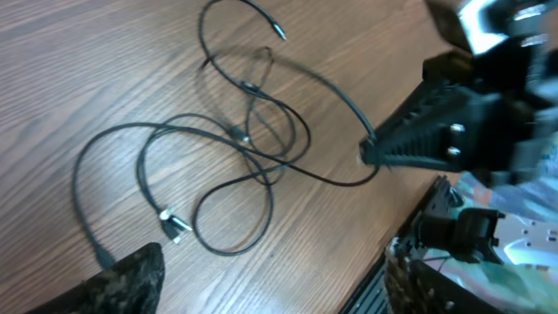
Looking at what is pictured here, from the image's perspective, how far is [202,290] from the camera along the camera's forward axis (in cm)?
38.4

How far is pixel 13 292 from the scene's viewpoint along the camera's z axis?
0.291 metres

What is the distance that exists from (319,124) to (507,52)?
326 millimetres

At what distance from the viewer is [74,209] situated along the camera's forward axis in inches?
12.65

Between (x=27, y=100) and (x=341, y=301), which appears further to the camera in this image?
(x=341, y=301)

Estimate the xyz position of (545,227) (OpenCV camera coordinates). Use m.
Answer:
(0.377, 0.099, 0.404)

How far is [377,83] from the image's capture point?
588 millimetres

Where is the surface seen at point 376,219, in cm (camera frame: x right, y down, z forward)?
(18.9, 12.0, 55.7)

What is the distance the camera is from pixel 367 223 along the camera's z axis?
21.43 inches

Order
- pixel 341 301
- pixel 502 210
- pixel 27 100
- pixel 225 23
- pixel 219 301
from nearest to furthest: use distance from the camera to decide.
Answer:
pixel 27 100, pixel 219 301, pixel 225 23, pixel 341 301, pixel 502 210

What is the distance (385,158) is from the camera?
220 millimetres

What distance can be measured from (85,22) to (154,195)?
8.72 inches

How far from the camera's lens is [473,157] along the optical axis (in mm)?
208

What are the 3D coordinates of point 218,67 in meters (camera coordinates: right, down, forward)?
(-0.088, -0.130, 0.420)

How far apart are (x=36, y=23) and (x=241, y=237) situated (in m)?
0.355

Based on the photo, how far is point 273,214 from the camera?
1.465 feet

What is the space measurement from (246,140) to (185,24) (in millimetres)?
181

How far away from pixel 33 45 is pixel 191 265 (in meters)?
0.314

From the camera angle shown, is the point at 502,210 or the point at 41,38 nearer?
the point at 41,38

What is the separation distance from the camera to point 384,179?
576 millimetres

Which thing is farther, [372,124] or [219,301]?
[372,124]

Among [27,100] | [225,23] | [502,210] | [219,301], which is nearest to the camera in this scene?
[27,100]

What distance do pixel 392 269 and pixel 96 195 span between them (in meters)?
0.346
